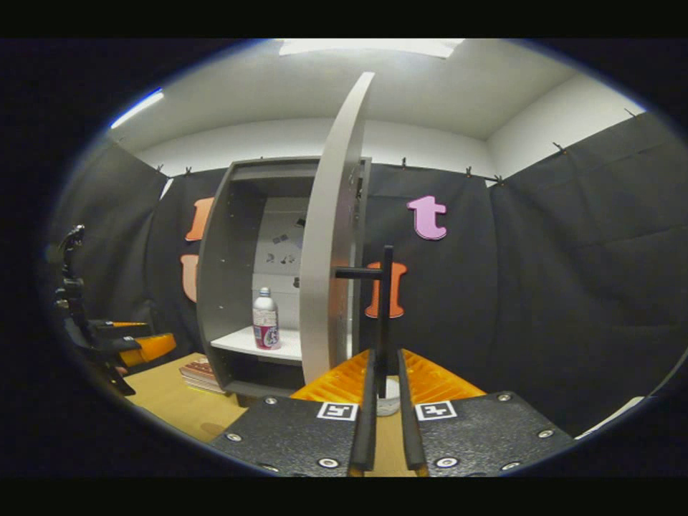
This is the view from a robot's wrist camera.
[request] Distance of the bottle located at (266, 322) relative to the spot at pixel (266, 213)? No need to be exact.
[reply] around 0.24 m
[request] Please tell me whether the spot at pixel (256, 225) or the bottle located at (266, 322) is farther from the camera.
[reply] the spot at pixel (256, 225)
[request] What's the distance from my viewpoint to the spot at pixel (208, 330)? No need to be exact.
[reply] around 0.24 m
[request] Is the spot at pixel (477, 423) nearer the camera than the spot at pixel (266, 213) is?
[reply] yes
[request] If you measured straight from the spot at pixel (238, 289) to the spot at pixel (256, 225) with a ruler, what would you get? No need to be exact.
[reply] around 0.13 m
